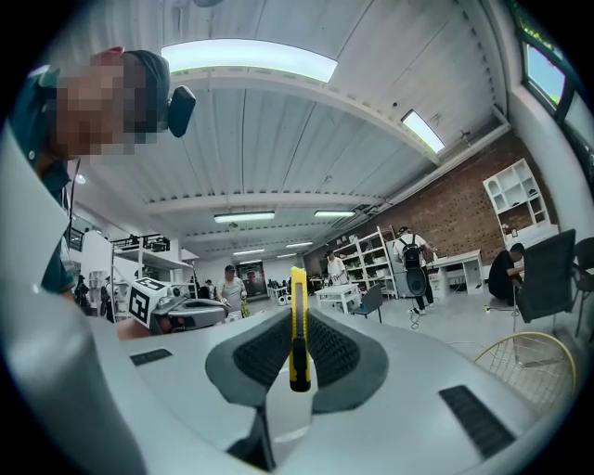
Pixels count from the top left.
Operator: How far from the camera would you say point [384, 141] is?
A. 4.15 m
B. 1.96 m
C. 0.92 m
Robot: B. 1.96 m
Operator: Let me know the depth of point [366, 150].
A. 2.17 m
B. 5.40 m
C. 3.42 m
Robot: A. 2.17 m
Operator: What's the distance to point [223, 170] from the camera position?
A. 2.86 m
B. 2.03 m
Robot: B. 2.03 m
Operator: how far between point [305, 207] and point [289, 239]
A. 1.06 m
B. 1.69 m
C. 4.31 m
D. 2.70 m
Robot: D. 2.70 m
